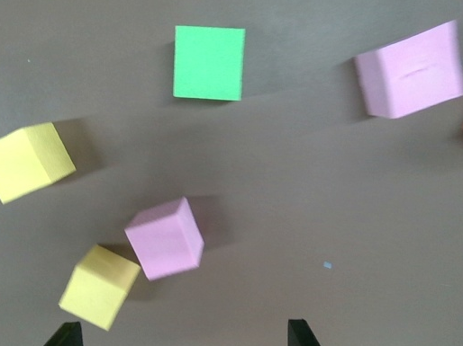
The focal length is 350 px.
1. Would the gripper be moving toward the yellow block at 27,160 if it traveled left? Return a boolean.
True
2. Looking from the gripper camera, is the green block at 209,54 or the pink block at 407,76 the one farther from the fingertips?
pink block
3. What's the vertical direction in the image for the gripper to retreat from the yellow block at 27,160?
down
